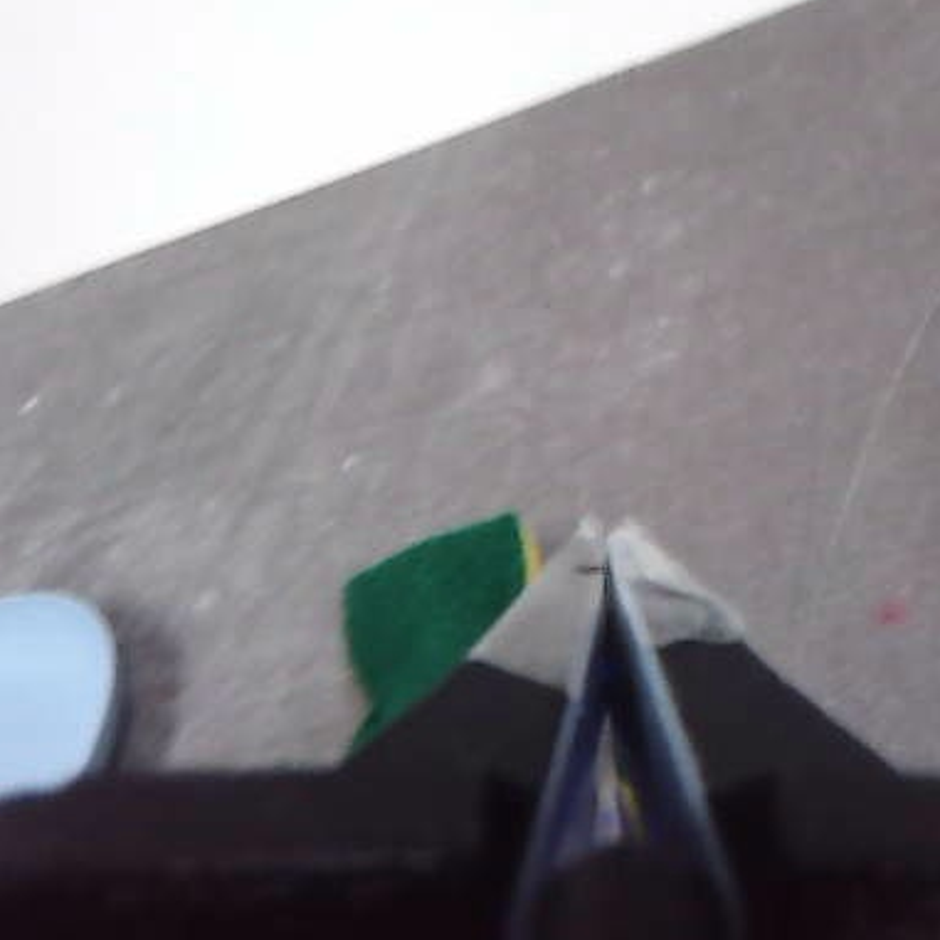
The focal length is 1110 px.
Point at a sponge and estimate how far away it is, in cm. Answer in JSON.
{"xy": [423, 605], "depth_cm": 36.0}
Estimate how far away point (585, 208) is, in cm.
62.6
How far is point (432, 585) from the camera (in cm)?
36.4
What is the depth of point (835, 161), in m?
0.553
